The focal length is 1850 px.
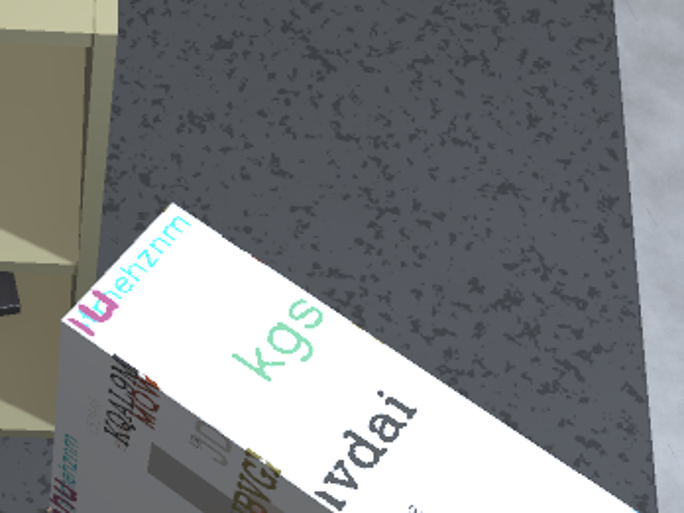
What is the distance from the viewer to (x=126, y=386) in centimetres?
53.8

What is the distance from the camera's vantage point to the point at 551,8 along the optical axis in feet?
3.269

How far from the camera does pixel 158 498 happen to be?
579 millimetres

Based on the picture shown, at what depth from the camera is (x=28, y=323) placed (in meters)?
0.835

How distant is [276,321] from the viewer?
544mm

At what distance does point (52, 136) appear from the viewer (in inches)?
28.50
